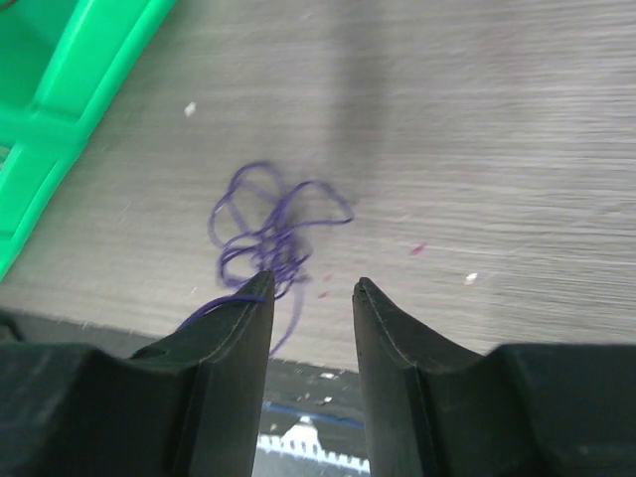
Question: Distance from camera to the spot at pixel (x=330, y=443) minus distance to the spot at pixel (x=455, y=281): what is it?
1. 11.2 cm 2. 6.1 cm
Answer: 1.

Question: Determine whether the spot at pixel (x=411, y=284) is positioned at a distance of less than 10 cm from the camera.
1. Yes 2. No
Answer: 2.

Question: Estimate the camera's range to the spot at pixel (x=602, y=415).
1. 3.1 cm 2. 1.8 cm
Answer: 1.

